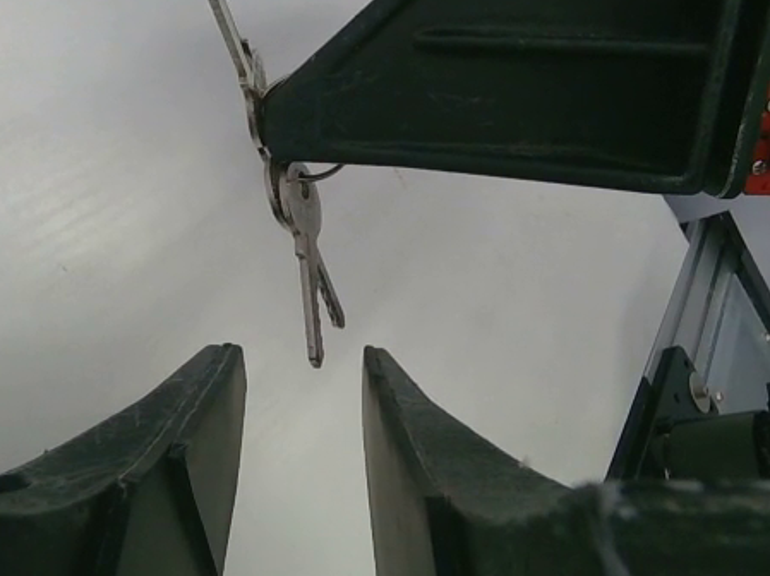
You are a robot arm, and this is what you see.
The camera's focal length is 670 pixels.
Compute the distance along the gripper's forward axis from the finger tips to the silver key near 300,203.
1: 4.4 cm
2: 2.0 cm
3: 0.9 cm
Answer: 2: 2.0 cm
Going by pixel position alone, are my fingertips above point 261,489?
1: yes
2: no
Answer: 1: yes
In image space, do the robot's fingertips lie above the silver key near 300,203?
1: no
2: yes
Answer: 1: no
